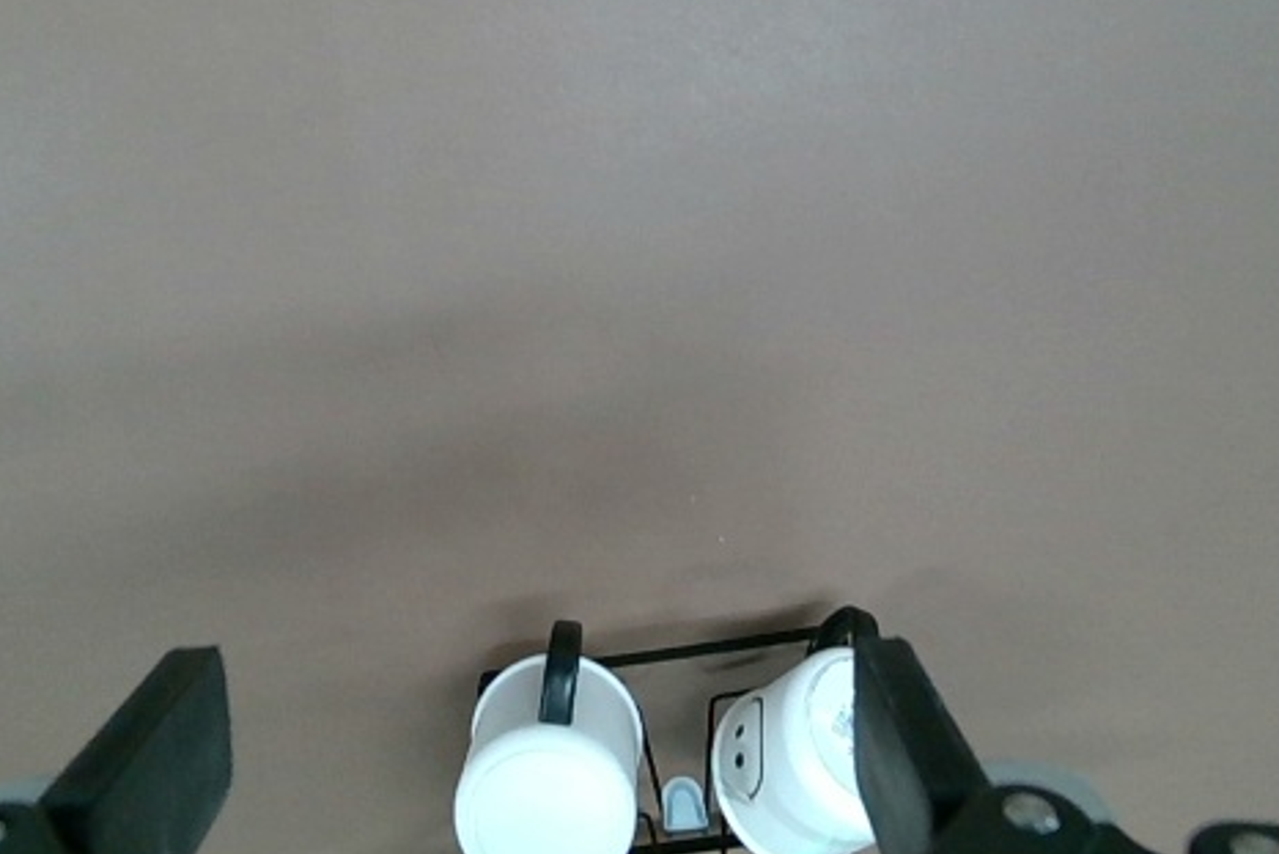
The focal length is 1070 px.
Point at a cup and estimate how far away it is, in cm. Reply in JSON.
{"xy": [547, 778], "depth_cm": 49.5}
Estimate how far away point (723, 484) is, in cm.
63.3
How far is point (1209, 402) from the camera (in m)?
0.627
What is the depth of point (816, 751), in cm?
49.6
